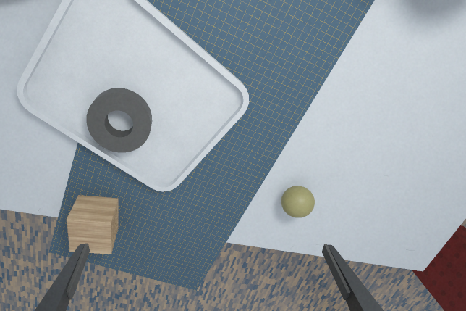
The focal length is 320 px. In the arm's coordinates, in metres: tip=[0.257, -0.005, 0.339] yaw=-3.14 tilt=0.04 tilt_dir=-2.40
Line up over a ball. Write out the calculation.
Ball: at (297, 201)
Spot straight below the gripper: (190, 73)
Error right in the image ≈ 0.137 m
Error up in the image ≈ -0.150 m
Image right, in the arm's axes = (cos(yaw), sin(yaw)) = (cos(-3.14), sin(-3.14)) = (-1.000, -0.002)
Image up, in the arm's axes = (-sin(yaw), cos(yaw)) = (0.002, -1.000)
Move = error right × image right + error up × image up = 0.137 × (-1.000, -0.002) + (-0.150) × (0.002, -1.000) = (-0.137, 0.150) m
Target = tip + move = (0.257, -0.005) + (-0.137, 0.150) = (0.120, 0.145) m
Length of the move = √((-0.137)² + 0.150²) = 0.203 m
Lined up before the move (within 0.02 m)? 0.203 ≥ 0.02, so no
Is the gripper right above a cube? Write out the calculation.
Cube: at (93, 223)
Spot straight below the gripper: (190, 73)
Error right in the image ≈ -0.118 m
Error up in the image ≈ -0.168 m
Image right, in the arm's axes = (cos(yaw), sin(yaw)) = (cos(-3.14), sin(-3.14)) = (-1.000, -0.002)
Image up, in the arm's axes = (-sin(yaw), cos(yaw)) = (0.002, -1.000)
Move = error right × image right + error up × image up = -0.118 × (-1.000, -0.002) + (-0.168) × (0.002, -1.000) = (0.118, 0.168) m
Target = tip + move = (0.257, -0.005) + (0.118, 0.168) = (0.375, 0.163) m
Length of the move = √(0.118² + 0.168²) = 0.205 m
Lined up (within 0.02 m)? 0.205 ≥ 0.02, so no
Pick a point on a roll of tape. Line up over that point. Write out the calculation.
Roll of tape: at (109, 133)
Spot straight below the gripper: (190, 73)
Error right in the image ≈ -0.092 m
Error up in the image ≈ -0.062 m
Image right, in the arm's axes = (cos(yaw), sin(yaw)) = (cos(-3.14), sin(-3.14)) = (-1.000, -0.002)
Image up, in the arm's axes = (-sin(yaw), cos(yaw)) = (0.002, -1.000)
Move = error right × image right + error up × image up = -0.092 × (-1.000, -0.002) + (-0.062) × (0.002, -1.000) = (0.092, 0.062) m
Target = tip + move = (0.257, -0.005) + (0.092, 0.062) = (0.349, 0.057) m
Length of the move = √(0.092² + 0.062²) = 0.111 m
Lined up before the move (within 0.02 m)? 0.111 ≥ 0.02, so no
